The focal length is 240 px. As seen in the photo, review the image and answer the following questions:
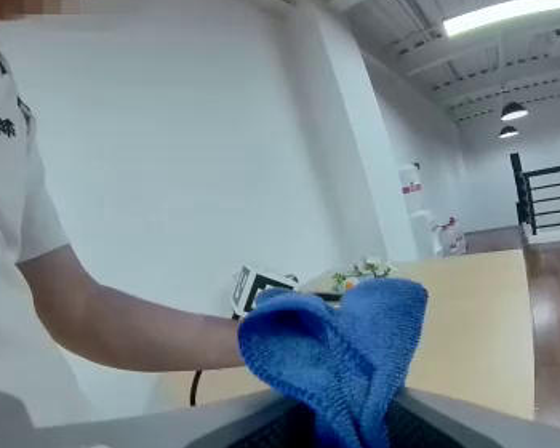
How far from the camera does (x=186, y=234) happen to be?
0.982 meters

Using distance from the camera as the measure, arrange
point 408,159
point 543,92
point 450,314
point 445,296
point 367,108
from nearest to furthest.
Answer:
point 450,314 < point 445,296 < point 367,108 < point 408,159 < point 543,92

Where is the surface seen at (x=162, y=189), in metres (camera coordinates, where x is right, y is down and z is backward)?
(-0.459, -0.139, -0.961)

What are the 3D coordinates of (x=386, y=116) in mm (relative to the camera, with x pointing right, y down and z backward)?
(1100, -1237, -2437)

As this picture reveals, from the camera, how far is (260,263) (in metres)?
1.149

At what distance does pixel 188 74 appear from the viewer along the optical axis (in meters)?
1.108

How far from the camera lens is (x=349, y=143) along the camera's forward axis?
4.652 feet

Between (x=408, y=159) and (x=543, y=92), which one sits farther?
(x=543, y=92)

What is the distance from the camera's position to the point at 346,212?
150.2 cm

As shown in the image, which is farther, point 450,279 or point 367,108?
point 367,108

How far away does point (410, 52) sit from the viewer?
273.2 centimetres

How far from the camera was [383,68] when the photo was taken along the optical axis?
98.97 inches

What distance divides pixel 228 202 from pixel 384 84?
2.616m

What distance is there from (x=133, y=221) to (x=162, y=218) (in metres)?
0.106

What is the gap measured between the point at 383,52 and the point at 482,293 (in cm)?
332.1

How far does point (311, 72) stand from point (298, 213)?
0.958 meters

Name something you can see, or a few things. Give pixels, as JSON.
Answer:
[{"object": "blue cloth", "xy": [338, 400]}]

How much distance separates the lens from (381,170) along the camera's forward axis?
1.525 metres
